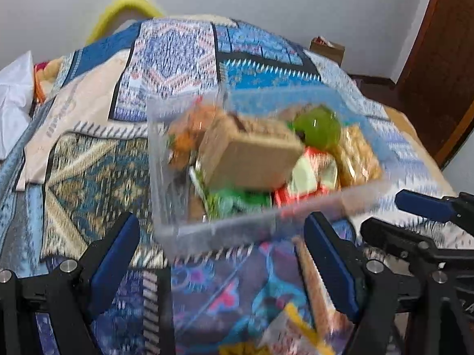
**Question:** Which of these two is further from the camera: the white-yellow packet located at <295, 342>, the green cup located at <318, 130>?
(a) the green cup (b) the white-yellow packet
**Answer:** a

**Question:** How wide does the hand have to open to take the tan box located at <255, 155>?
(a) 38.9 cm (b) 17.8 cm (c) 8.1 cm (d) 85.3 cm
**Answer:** c

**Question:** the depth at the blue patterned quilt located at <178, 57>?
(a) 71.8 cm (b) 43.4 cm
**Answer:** b

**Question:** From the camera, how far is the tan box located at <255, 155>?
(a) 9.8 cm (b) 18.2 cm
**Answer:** b

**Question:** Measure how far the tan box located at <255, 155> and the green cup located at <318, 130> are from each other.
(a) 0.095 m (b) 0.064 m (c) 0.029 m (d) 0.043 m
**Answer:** a

